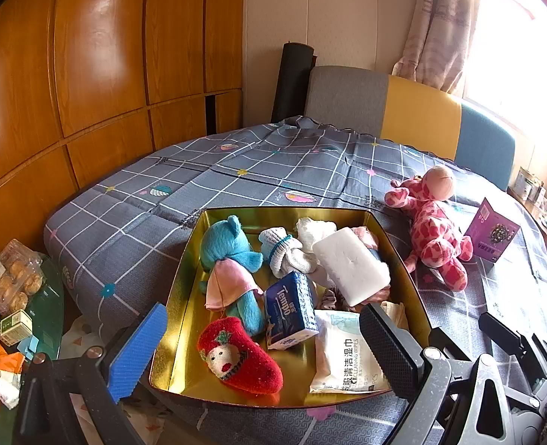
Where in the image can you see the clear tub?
[17, 277]

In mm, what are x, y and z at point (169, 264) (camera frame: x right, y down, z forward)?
(-159, 63, 321)

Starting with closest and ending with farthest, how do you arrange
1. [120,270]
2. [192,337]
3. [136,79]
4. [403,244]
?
[192,337] < [120,270] < [403,244] < [136,79]

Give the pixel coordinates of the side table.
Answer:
[49,311]

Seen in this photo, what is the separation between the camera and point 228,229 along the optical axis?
0.277 metres

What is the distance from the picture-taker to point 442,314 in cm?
24.9

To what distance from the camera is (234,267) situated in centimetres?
26.2

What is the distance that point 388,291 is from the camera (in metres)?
0.257

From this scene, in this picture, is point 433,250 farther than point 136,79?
No

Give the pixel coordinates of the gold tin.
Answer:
[178,311]

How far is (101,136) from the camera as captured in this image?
23.88 inches

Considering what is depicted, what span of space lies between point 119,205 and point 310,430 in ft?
1.788

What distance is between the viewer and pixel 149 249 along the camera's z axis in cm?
34.1

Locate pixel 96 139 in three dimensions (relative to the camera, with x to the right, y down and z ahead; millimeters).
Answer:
(-608, -302, 591)

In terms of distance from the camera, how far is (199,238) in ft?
1.078

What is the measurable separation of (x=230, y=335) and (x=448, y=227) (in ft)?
1.161

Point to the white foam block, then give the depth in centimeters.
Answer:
(351, 266), 26.1 centimeters

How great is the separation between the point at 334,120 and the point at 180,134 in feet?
2.405

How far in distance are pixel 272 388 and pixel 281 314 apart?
0.264ft

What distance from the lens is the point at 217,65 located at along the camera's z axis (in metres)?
1.030

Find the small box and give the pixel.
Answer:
(15, 320)

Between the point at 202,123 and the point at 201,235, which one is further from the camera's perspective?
the point at 202,123

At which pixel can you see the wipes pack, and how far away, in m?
(343, 359), 0.190 m
